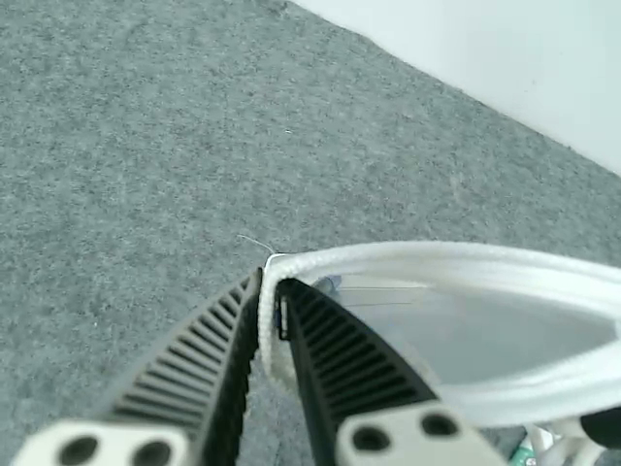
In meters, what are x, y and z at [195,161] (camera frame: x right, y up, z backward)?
(-0.092, 0.062, -0.351)

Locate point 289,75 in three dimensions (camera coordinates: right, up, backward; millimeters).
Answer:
(-20, 156, -419)

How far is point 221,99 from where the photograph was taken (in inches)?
15.18

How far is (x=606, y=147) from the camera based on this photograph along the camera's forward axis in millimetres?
480

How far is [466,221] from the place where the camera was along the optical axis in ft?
1.306

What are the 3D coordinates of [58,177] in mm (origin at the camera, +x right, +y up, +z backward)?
(-181, 44, -316)

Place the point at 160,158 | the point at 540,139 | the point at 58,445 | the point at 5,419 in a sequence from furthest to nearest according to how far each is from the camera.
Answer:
the point at 540,139 > the point at 160,158 > the point at 5,419 > the point at 58,445

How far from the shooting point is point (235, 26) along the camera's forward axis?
1.409 ft

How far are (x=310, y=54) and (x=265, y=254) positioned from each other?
0.225 meters

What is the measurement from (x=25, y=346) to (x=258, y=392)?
5.70 inches

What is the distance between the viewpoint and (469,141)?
44.4 cm

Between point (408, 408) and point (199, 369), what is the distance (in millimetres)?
44

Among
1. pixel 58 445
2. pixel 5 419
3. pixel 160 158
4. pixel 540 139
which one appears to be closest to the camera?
pixel 58 445

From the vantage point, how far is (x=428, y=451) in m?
0.071

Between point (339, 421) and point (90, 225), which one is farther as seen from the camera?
point (90, 225)

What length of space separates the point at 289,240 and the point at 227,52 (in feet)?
0.652

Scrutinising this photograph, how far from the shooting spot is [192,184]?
341mm

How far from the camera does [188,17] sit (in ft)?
1.374

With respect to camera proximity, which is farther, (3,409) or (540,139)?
(540,139)

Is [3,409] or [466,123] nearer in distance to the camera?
[3,409]

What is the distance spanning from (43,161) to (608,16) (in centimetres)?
46.7

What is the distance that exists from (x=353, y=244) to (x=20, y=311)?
0.233 metres

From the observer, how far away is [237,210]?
0.341m
